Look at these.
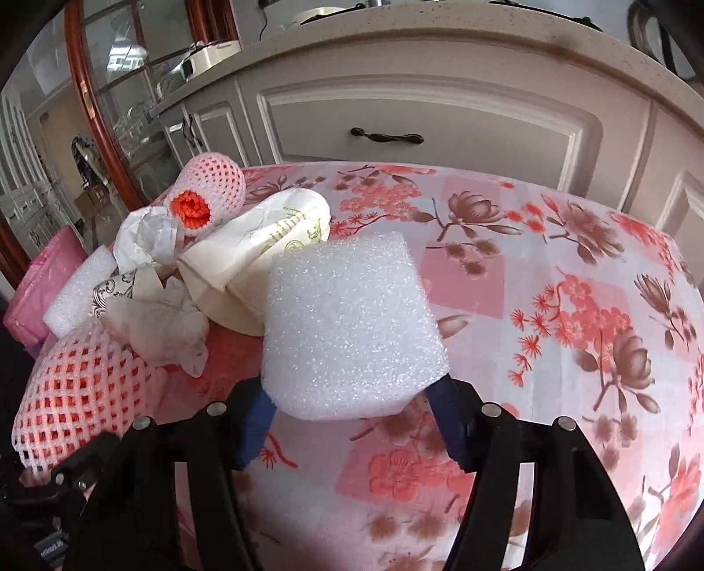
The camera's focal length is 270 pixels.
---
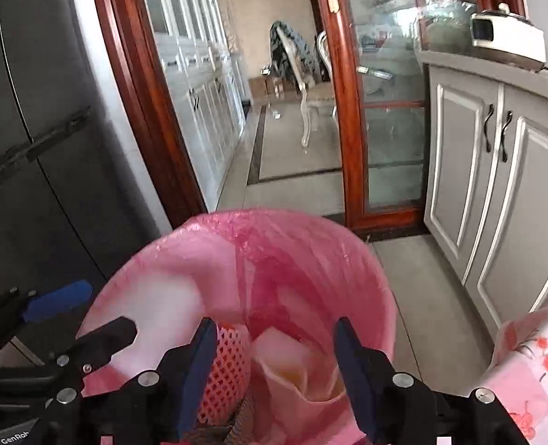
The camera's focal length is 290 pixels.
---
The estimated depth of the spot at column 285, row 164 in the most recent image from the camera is 84.2 inches.
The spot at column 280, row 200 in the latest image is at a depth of 66.9 inches.
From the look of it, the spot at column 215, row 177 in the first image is 8.0 inches from the camera.
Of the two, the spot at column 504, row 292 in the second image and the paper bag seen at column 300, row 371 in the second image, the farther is the spot at column 504, row 292 in the second image.
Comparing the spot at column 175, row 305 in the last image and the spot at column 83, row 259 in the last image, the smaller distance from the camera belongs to the spot at column 175, row 305 in the last image.
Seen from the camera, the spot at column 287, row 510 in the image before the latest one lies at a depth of 3.5 inches.
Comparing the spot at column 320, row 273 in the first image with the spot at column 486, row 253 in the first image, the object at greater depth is the spot at column 486, row 253 in the first image.
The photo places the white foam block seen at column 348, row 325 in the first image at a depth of 3.6 inches.
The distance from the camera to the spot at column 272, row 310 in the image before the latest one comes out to 3.9 inches.
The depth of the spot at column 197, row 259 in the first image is 5.0 inches.
